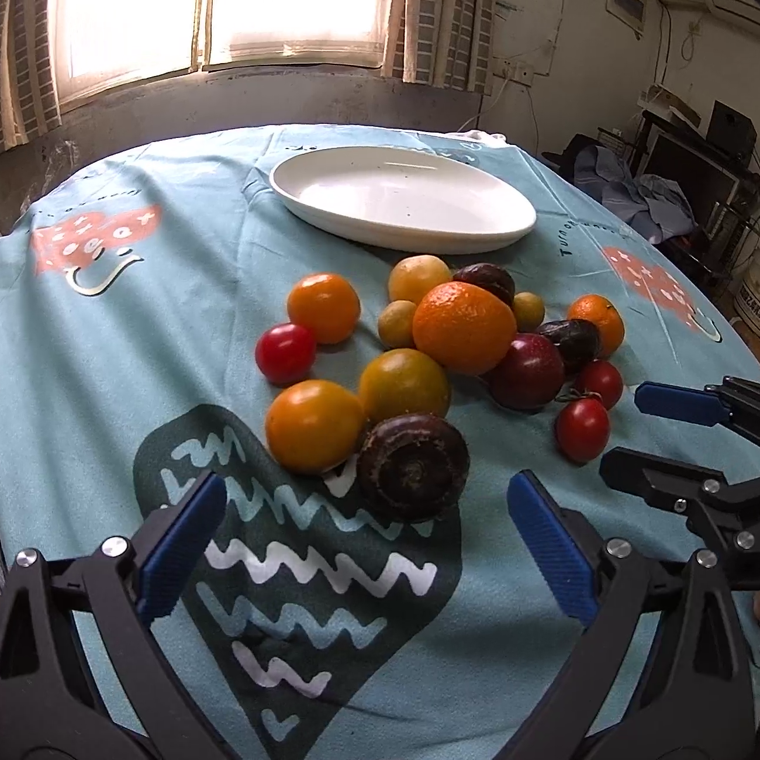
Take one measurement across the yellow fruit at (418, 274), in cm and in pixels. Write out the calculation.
Physical size ≈ 3.9 cm
Edge pixels: (388, 296), (441, 259)
Size in the image = √((441 - 388)² + (296 - 259)²) = 65 px
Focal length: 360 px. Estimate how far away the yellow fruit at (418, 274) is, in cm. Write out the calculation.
Depth = focal length × physical size / size in the image = 360 × 3.9 / 65 = 21.6 cm
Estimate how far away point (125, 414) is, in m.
0.144
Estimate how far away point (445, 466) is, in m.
0.126
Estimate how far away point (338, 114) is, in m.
0.919
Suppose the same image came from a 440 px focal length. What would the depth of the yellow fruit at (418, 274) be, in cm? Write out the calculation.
Depth = focal length × physical size / size in the image = 440 × 3.9 / 65 = 26.4 cm
